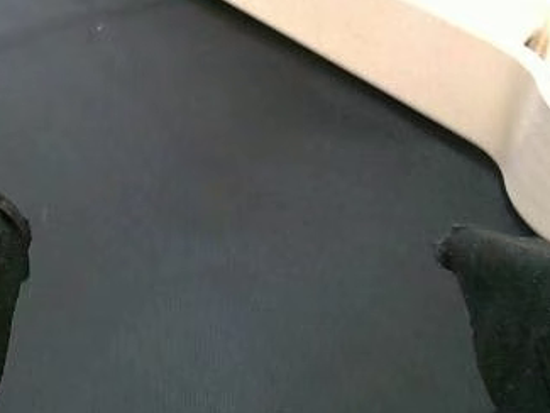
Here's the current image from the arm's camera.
Operator: Compute the depth of pixel column 4, row 263 in camera coordinates. Use mm. Answer in a sentence.
Robot: The depth is 89 mm.
Operator: Find the difference in distance from the camera, pixel column 285, row 285 versus pixel column 495, row 271. Use mm. Answer in a sentence.
Robot: Pixel column 285, row 285 sits 103 mm further back.
Operator: Based on this photo, what's the distance between pixel column 4, row 263 and pixel column 285, row 285? Use mm. Tell me briefly.
Robot: Somewhere around 117 mm.
Operator: Let me know the depth of pixel column 242, row 151. Use mm. Tell me briefly.
Robot: Depth: 232 mm.
Operator: Estimate the distance from the camera to pixel column 383, row 141. Use mm. Tell me briefly.
Robot: Roughly 242 mm.
